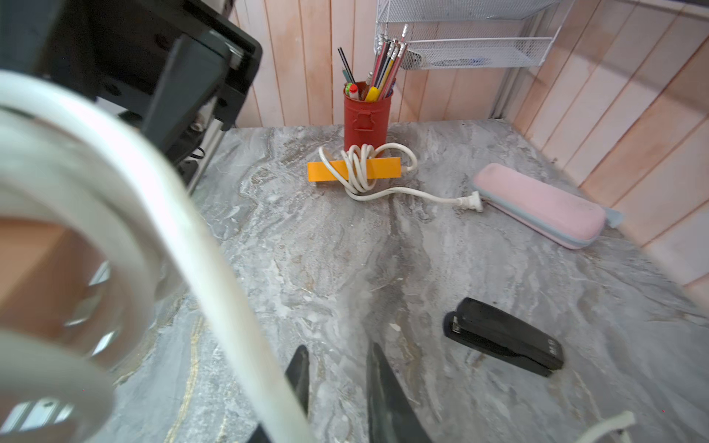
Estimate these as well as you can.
Wedging a spacer between the red pencil cup near (367, 119) and the black stapler near (502, 337), should it be placed just left or right of the black stapler near (502, 337) in the image? Left.
Someone named the side of the black stapler near (502, 337) that the red pencil cup near (367, 119) is on and got it right. Which side did they name, right or left? Left.
If the robot must leave behind whichever item appears nearer the top of the photo, which of the black stapler near (502, 337) or the red pencil cup near (367, 119) does it take? The black stapler.
At a constant speed, which of the black stapler near (502, 337) or the red pencil cup near (367, 119) would the camera reach sooner if heading straight for it? The black stapler.
If the pink case near (536, 207) were dragged vertically to the bottom of the photo, would the bottom-left quarter contain it? No.
